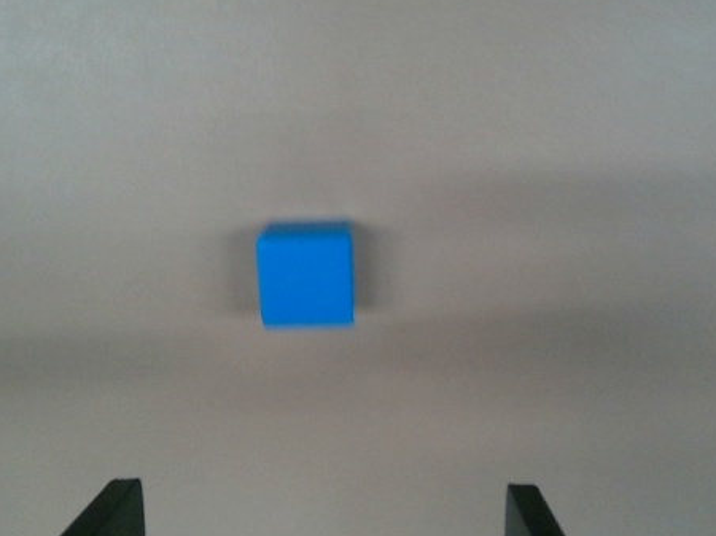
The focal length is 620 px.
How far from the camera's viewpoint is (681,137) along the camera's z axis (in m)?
0.357

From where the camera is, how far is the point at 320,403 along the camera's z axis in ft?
1.309

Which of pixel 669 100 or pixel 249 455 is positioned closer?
pixel 669 100

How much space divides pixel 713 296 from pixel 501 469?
17.7 centimetres

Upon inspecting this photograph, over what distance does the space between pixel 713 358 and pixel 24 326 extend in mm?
439

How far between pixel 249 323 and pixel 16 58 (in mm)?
198

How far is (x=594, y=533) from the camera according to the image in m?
0.428

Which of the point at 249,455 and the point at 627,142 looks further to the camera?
the point at 249,455

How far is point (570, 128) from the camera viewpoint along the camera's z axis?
355 millimetres

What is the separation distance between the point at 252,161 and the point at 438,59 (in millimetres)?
120

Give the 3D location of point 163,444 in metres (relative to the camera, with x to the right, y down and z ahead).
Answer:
(-0.128, 0.116, 0.406)

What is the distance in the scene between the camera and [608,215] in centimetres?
36.8

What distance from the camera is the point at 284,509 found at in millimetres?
420

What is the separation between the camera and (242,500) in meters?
0.417

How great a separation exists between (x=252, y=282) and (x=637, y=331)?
0.805 feet

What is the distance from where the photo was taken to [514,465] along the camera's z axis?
1.354ft

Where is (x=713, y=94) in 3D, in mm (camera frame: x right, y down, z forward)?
(206, -100, 350)

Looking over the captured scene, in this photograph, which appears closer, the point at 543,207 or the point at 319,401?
the point at 543,207

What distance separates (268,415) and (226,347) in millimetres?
54

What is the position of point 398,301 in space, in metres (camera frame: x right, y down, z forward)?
(0.025, 0.021, 0.382)

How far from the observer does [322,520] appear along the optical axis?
422mm
